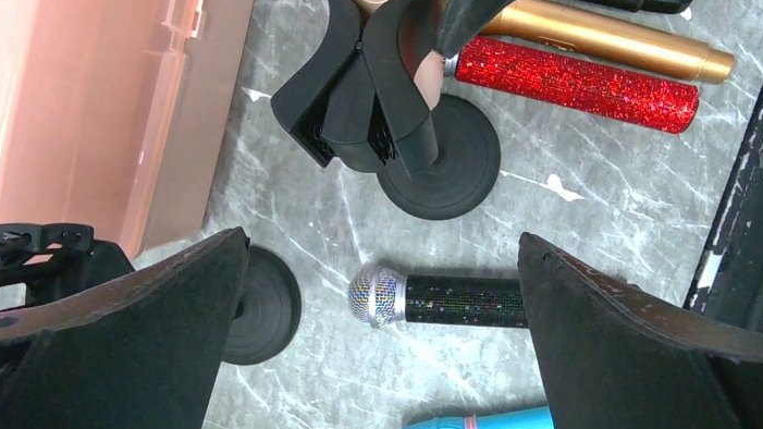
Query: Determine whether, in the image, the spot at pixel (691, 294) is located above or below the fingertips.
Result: The spot at pixel (691, 294) appears below the fingertips in the image.
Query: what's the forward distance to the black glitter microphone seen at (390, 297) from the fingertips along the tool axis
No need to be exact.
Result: It's 9 cm.
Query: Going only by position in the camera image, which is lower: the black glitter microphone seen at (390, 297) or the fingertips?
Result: In the camera image, the black glitter microphone seen at (390, 297) appears lower than the fingertips.
